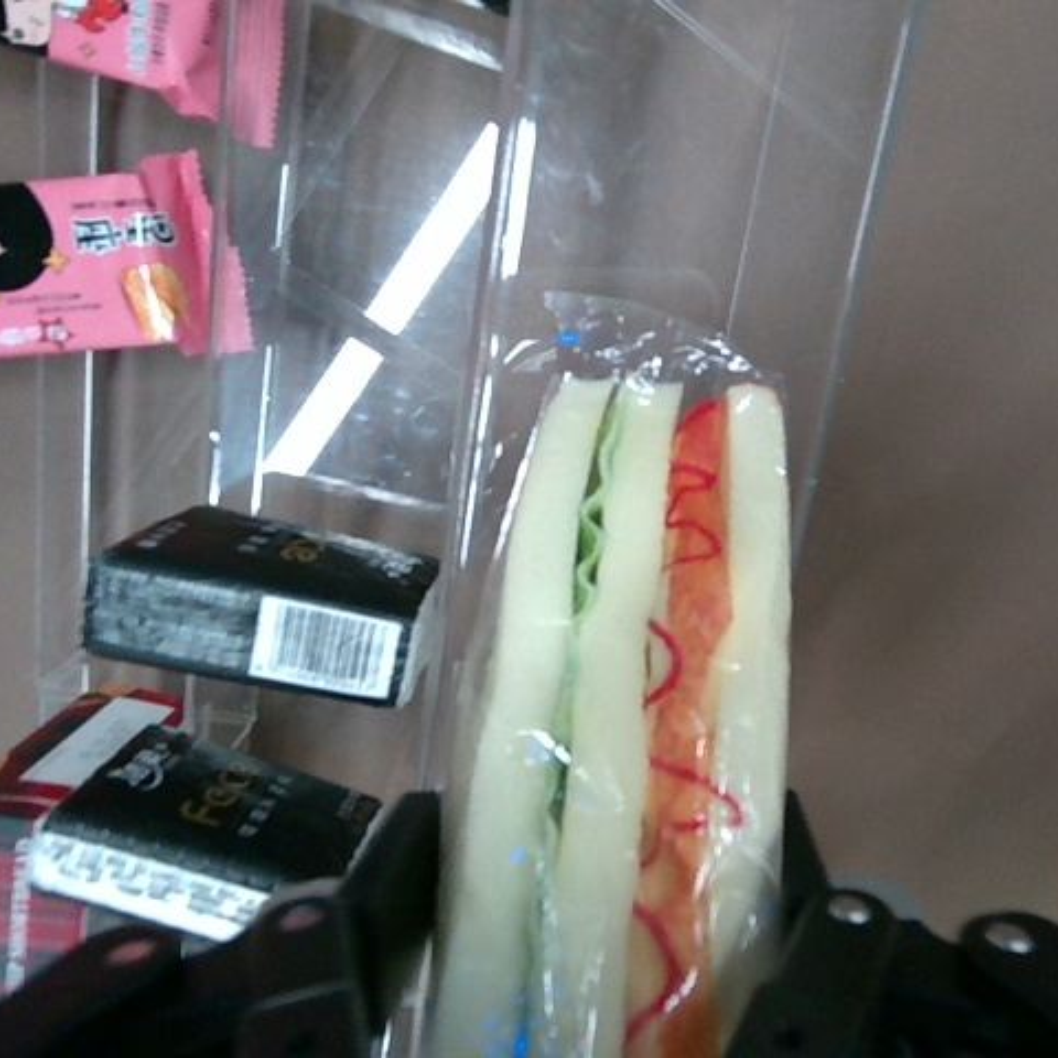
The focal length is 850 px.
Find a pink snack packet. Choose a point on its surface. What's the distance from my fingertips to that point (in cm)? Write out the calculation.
Where the fingertips would meet: pixel (606, 822), depth ≈ 15.5 cm
Pink snack packet: pixel (73, 263), depth ≈ 24.5 cm
Forward = object depth - fingertip depth = 24.5 - 15.5 = 9.0 cm
Right of the fingertips ≈ -16.1 cm
Down from the fingertips ≈ -13.1 cm
Total distance = sqrt(forward^2 + right^2 + down^2) = sqrt(9.0^2 + (-16.1)^2 + (-13.1)^2) = 22.6 cm
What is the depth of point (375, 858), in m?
0.122
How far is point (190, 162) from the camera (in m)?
0.249
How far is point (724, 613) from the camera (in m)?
0.145
